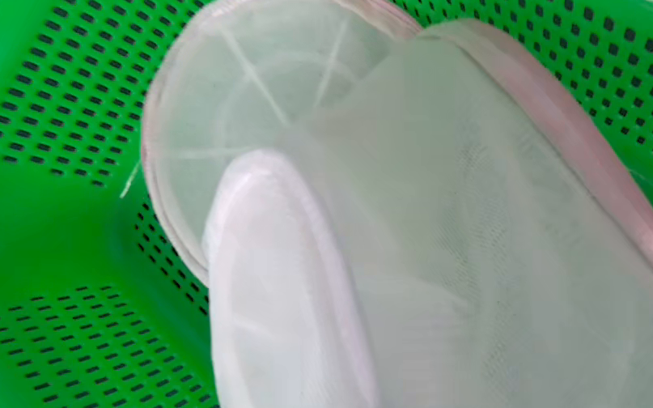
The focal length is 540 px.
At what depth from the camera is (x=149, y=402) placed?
259 millimetres

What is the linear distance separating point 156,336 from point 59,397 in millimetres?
57

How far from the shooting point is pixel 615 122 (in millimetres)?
203

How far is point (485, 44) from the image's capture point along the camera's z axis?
178mm

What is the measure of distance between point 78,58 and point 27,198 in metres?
0.074

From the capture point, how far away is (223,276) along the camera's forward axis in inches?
5.10

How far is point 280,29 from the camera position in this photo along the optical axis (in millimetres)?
266

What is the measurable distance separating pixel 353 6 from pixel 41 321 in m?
0.206

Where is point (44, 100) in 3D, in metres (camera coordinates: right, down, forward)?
(-0.140, -0.049, 0.284)

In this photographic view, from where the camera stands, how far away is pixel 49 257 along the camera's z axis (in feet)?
1.006

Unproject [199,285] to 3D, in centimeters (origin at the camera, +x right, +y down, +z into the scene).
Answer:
(-6.7, 4.1, 30.6)

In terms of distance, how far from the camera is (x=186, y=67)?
274 mm

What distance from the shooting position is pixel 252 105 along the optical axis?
26.9 centimetres

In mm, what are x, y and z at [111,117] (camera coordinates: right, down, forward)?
(-118, -45, 311)

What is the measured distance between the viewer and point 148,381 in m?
0.270
